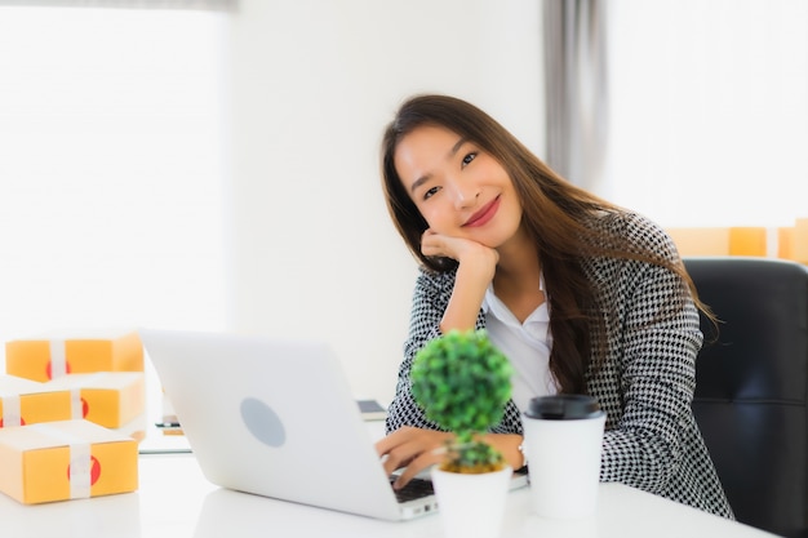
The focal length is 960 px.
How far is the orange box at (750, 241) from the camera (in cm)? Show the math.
Edge pixels: (728, 241), (766, 241)
Physical span ~ 13.0 cm
Span in the image = 766 - 728 = 38 px
Depth = focal length * physical span / span in the image = 960 * 13.0 / 38 = 328.4 cm
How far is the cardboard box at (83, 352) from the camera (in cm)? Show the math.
Edge pixels: (6, 362), (143, 351)
Physical span ~ 24.2 cm
Span in the image = sqrt((143 - 6)**2 + (362 - 351)**2) = 137 px
Depth = focal length * physical span / span in the image = 960 * 24.2 / 137 = 169.6 cm
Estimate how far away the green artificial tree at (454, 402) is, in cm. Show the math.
Edge pixels: (460, 332), (460, 473)
Physical span ~ 11.0 cm
Span in the image = 473 - 332 = 141 px
Depth = focal length * physical span / span in the image = 960 * 11.0 / 141 = 74.9 cm
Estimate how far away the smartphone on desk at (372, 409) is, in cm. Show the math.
Edge pixels: (359, 410), (385, 410)
Physical span ~ 4.9 cm
Span in the image = 385 - 359 = 26 px
Depth = focal length * physical span / span in the image = 960 * 4.9 / 26 = 180.9 cm
